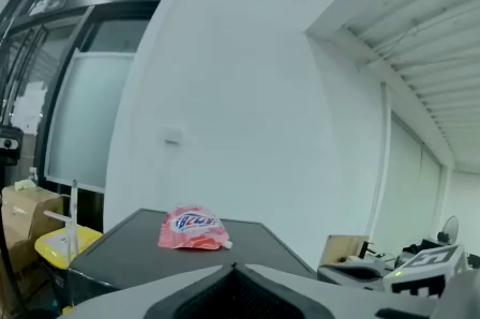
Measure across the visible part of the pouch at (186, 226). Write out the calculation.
Real size ≈ 21.4 cm
Edge pixels: (160, 226), (226, 228)
Size in the image = √((226 - 160)² + (228 - 226)²) = 66 px
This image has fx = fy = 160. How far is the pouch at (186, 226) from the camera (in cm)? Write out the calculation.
Distance = focal length · real size / size in the image = 160 · 21.4 / 66 = 51.9 cm
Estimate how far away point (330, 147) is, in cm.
113.3
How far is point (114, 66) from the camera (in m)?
1.057
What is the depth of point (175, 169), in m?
0.945
